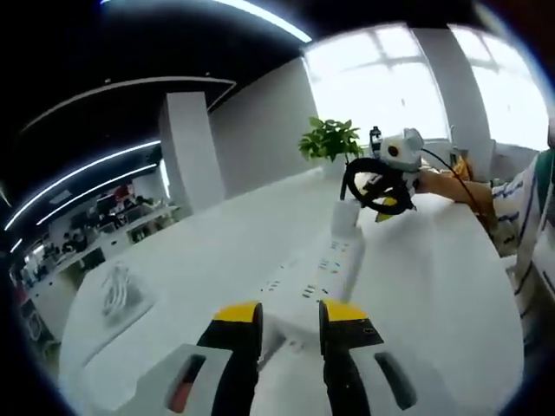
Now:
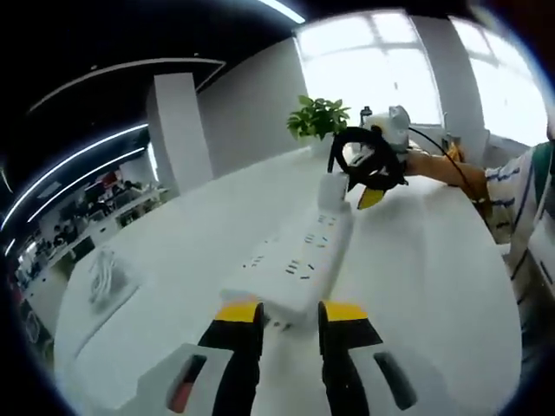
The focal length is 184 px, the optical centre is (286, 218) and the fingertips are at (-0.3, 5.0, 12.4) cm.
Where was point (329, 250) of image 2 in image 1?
[341, 275]
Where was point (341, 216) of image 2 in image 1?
[353, 242]
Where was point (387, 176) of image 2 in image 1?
[397, 202]
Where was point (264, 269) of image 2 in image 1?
[280, 293]
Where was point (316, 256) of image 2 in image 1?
[330, 281]
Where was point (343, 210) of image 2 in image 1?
[355, 236]
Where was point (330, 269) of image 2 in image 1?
[343, 292]
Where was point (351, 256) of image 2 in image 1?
[363, 279]
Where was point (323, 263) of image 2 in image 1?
[337, 288]
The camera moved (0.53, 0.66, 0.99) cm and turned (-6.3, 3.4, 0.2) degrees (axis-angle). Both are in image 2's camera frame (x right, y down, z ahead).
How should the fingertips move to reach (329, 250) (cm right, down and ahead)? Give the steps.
In image 1: (341, 275)
Lens distortion: small
Corrected for the turn = (341, 275) rotated by (6.3, -3.4, -0.2) degrees = (328, 253)
Disparity in y = 253 - 250 = 3 px, too small to triangulate
Estimated depth ~ 17.2 cm
Right of the camera = (x - centre x) * depth / focal length = (329 - 286) * 17.2 / 184 = 4.0 cm
Down from the camera = (y - centre y) * depth / focal length = (250 - 218) * 17.2 / 184 = 3.0 cm
Offset = (right, down, depth) - fingertips = (4.0, 3.0, 17.2) - (-0.3, 5.0, 12.4) = (4.3, -2.0, 4.8) cm
Between the fingers? no
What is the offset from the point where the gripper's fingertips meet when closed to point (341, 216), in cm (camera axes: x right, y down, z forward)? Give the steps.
In image 1: (353, 242)
Lens distortion: small
Corrected for the turn = (353, 242) rotated by (6.3, -3.4, -0.2) degrees = (340, 221)
Disparity in y = 221 - 216 = 5 px, too small to triangulate
Estimated depth ~ 22.5 cm
Right of the camera ~ 6.9 cm
Down from the camera ~ -0.3 cm
Offset = (right, down, depth) - fingertips = (6.9, -0.3, 22.5) - (-0.3, 5.0, 12.4) = (7.2, -5.3, 10.1) cm
Between the fingers? no
